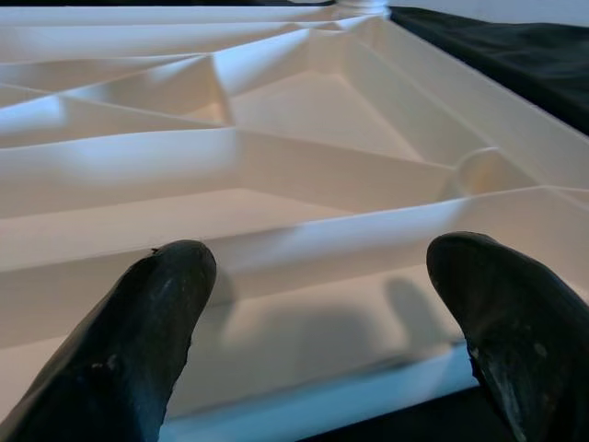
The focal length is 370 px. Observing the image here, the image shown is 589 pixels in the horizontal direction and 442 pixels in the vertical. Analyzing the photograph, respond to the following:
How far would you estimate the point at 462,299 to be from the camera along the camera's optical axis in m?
0.090

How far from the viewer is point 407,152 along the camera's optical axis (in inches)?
8.12

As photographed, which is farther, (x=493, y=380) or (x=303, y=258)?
(x=303, y=258)

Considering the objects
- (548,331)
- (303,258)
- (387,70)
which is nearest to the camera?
(548,331)

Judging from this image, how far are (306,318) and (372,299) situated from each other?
0.026 metres

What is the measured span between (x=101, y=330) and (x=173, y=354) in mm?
21

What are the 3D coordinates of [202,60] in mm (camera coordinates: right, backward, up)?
(-52, -213, 90)

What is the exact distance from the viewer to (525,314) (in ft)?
0.220

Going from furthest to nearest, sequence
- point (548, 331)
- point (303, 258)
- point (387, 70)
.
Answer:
point (387, 70) → point (303, 258) → point (548, 331)

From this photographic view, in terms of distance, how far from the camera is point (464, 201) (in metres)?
0.132

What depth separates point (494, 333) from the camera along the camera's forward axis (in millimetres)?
74

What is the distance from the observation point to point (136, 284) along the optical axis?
72mm

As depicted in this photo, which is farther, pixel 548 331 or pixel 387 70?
pixel 387 70

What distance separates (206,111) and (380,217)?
139mm

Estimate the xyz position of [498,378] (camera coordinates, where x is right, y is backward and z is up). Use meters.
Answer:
(0.041, -0.073, -0.032)

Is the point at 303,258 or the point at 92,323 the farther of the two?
the point at 303,258

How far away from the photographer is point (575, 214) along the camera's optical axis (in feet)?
0.424

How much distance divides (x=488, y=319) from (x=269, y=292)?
0.078 metres

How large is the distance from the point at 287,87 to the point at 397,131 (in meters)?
0.084

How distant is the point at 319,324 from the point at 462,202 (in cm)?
6.8

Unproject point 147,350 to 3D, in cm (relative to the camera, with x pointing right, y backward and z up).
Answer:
(-2.6, -6.6, -2.4)

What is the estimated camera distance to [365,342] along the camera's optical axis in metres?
0.129

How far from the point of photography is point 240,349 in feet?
0.408
